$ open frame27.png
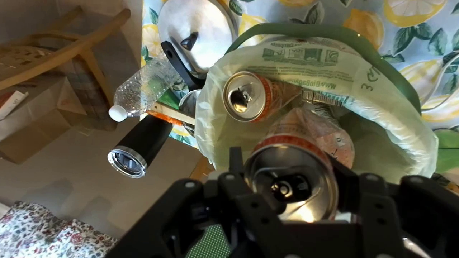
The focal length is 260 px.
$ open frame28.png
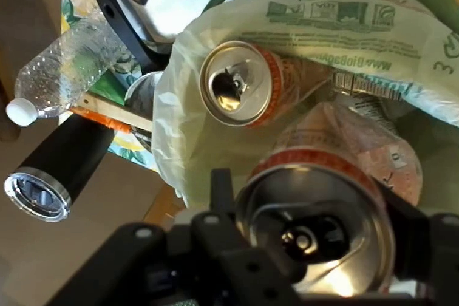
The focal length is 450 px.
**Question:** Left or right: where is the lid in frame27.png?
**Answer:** left

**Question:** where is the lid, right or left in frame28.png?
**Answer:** left

